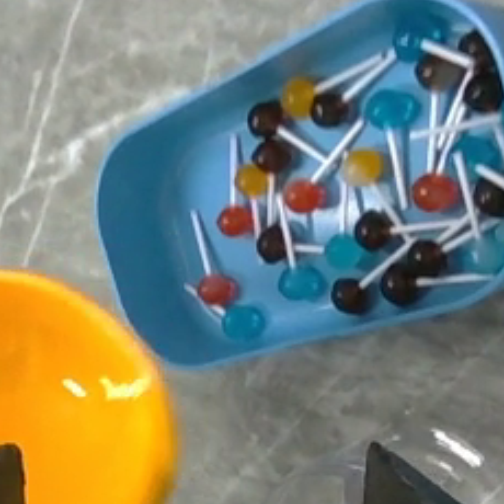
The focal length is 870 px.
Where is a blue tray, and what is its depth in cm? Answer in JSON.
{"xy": [167, 169], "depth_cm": 38.1}
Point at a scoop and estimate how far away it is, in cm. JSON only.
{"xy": [7, 356], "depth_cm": 21.9}
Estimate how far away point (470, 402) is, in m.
0.324
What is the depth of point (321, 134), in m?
0.333
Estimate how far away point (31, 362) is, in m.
0.219
